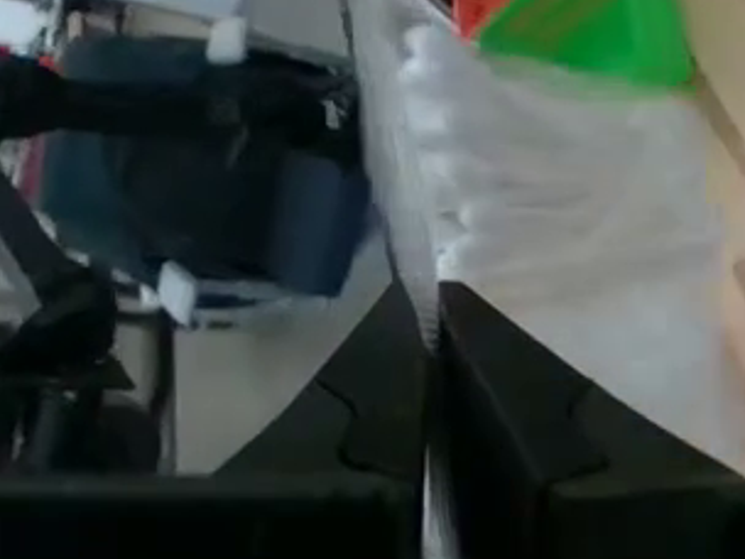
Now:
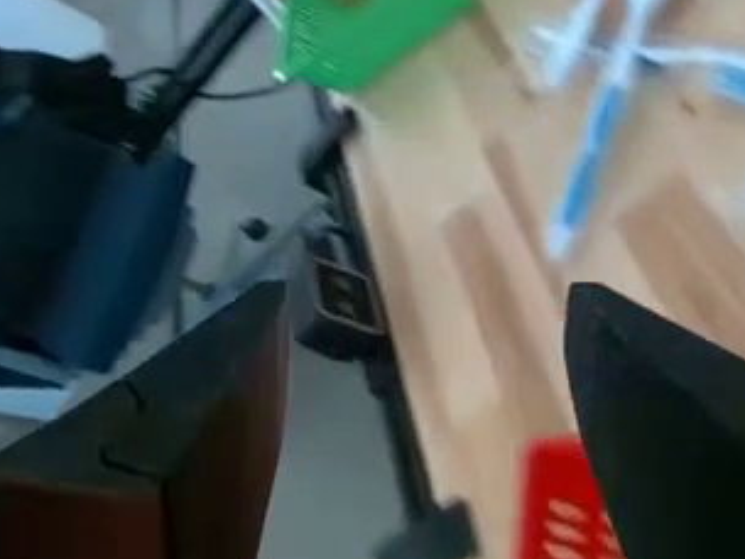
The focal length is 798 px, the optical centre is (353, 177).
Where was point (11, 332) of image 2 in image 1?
[242, 263]
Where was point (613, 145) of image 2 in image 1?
out of view
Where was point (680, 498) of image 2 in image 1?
on the gripper
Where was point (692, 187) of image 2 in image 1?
out of view
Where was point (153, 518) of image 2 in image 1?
on the gripper
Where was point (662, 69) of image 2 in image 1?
out of view
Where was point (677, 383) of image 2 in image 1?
on the gripper
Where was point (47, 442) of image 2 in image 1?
on the gripper
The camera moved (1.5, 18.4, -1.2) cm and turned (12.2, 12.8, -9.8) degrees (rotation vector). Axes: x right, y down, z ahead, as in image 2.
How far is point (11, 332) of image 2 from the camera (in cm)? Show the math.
In image 1: (242, 263)
Lens distortion: small
Corrected for the turn = (242, 263) rotated by (-12.2, -12.8, 9.8) degrees = (11, 413)
Disparity in y = 413 - 332 = 81 px
Pixels from centre = 413 - 177 = 236 px
Depth = (focal length * move down - pixels from centre * move ahead) / disparity = (798 * 18.4 - 236 * (-1.2)) / 81 = (14683.2 - (-283.2)) / 81 = 14966.4 / 81 = 184.8 cm
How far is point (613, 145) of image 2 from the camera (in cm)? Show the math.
In image 1: out of view, so can't triangulate
Depth ≈ 38.1 cm
